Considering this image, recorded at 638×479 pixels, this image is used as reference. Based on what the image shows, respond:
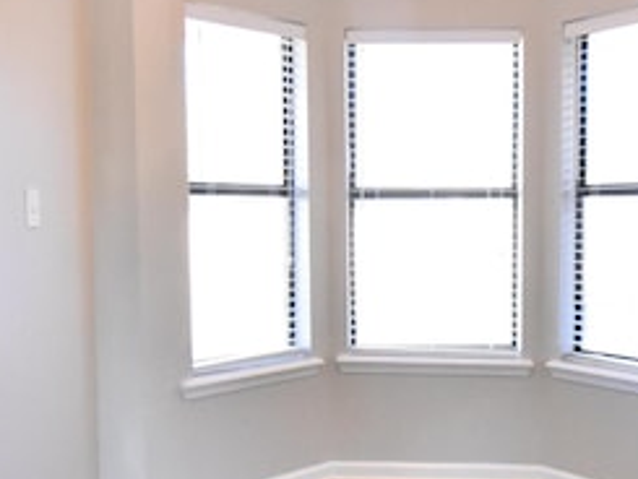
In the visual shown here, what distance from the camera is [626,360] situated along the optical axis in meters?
3.04

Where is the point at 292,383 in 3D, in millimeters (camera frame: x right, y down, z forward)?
(-106, 666, 3314)

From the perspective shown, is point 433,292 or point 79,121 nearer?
point 79,121

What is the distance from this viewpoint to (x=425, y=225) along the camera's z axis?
336cm

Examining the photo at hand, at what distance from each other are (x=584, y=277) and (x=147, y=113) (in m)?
1.99

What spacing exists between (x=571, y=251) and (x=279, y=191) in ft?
4.40

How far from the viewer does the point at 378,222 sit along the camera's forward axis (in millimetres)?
3393

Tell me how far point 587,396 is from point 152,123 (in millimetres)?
2181

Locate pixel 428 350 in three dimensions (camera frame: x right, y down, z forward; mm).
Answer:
(527, 527, 3369)

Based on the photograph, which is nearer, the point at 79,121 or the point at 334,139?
the point at 79,121

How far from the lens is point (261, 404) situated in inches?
127

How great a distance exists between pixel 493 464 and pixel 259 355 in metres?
1.22

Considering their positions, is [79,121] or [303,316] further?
[303,316]

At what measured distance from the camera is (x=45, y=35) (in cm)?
257

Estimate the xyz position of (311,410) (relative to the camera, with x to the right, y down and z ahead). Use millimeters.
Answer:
(-24, 803, 3381)

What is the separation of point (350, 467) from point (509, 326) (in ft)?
3.33

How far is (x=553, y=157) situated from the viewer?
10.5ft

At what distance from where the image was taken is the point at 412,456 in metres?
3.40

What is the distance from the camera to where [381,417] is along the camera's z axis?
134 inches

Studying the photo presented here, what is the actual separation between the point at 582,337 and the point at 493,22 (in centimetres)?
149

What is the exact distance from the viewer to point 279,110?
10.8ft
